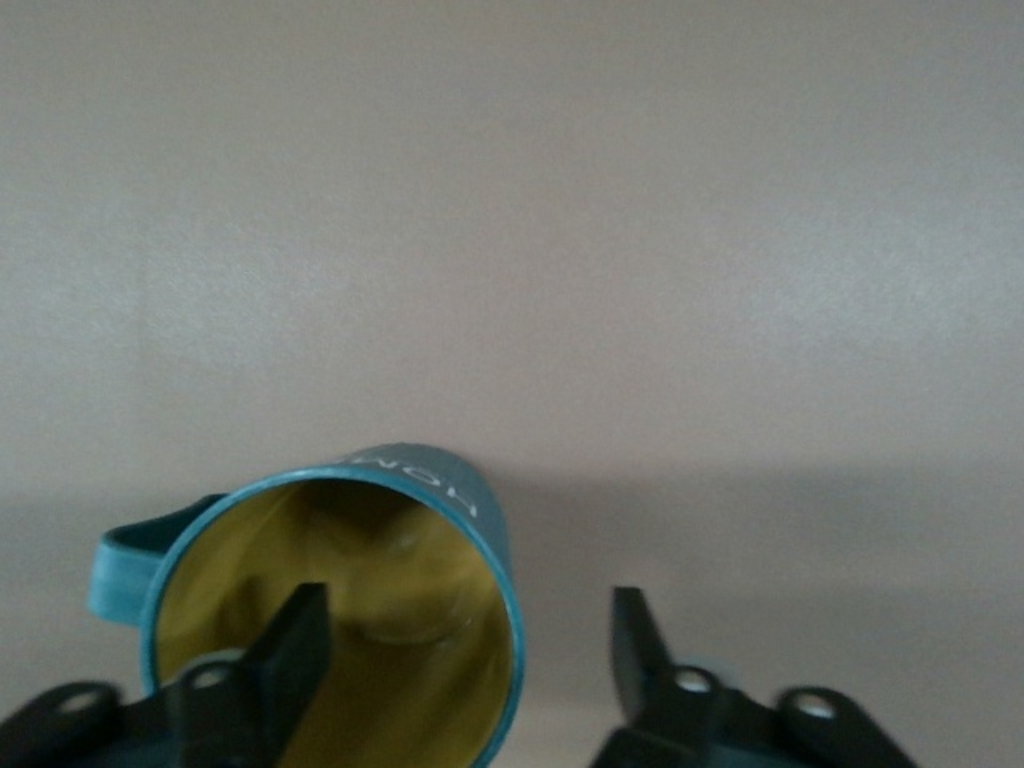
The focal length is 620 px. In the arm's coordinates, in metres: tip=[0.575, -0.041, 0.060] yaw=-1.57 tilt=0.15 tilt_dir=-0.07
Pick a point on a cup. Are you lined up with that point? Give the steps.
Cup: pixel (396, 524)
Spot straight below the gripper: (483, 554)
Offset right in the picture ≈ -0.032 m
Offset up in the picture ≈ 0.011 m
Picture right, in the arm's axes = (cos(yaw), sin(yaw)) = (cos(-1.57), sin(-1.57)) = (0.001, -1.000)
Picture up, in the arm's axes = (-sin(yaw), cos(yaw)) = (1.000, 0.001)
Move = offset right × picture right + offset up × picture up = -0.032 × (0.001, -1.000) + 0.011 × (1.000, 0.001) = (0.011, 0.032) m
New position = tip + move = (0.575, -0.041) + (0.011, 0.032) = (0.586, -0.009) m
Distance to move = √(0.011² + 0.032²) = 0.034 m
Lined up (within 0.02 m)? 0.034 ≥ 0.02, so no
